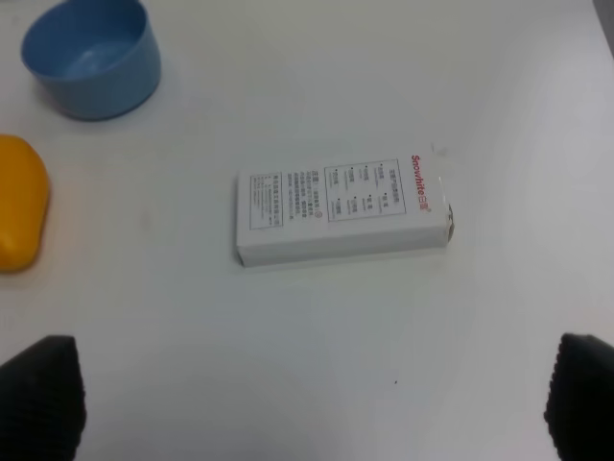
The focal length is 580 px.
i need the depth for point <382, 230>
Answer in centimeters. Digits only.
40.1

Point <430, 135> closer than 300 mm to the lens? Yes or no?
no

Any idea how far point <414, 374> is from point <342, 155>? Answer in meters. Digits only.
0.191

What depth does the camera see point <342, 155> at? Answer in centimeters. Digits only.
47.4

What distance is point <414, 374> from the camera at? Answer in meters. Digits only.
0.368

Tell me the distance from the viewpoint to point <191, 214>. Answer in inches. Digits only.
18.1

